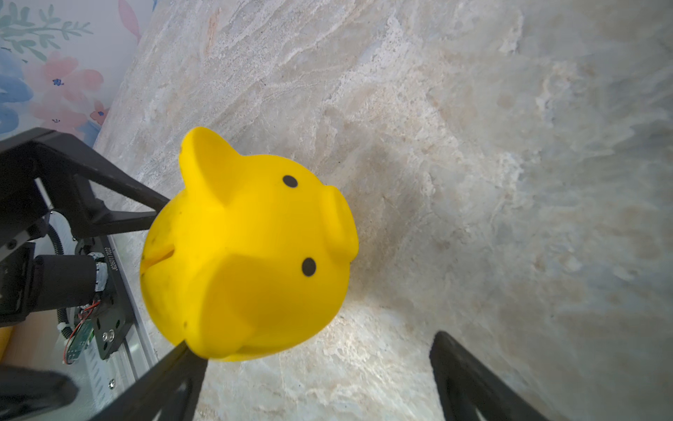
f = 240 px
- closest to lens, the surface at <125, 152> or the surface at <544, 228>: The surface at <544, 228>
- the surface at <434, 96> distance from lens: 16.2 cm
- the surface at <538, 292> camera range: 12.7 cm
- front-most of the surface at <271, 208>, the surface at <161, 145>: The surface at <271, 208>
